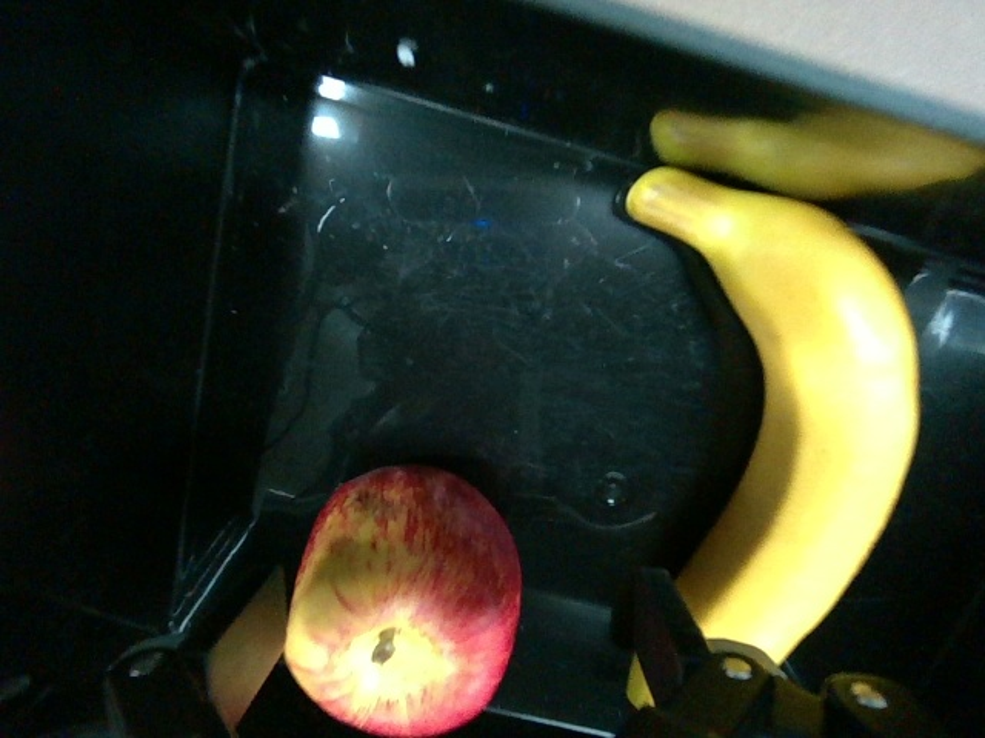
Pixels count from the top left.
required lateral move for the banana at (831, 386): Right.
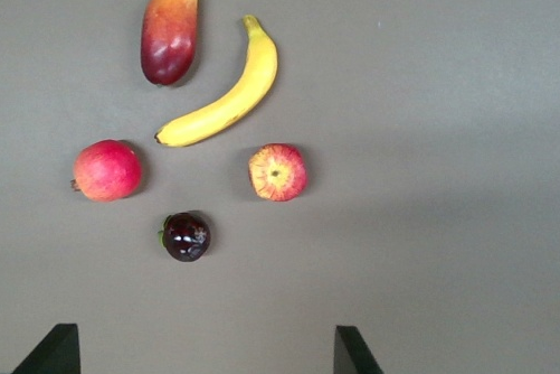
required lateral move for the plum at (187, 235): Left.
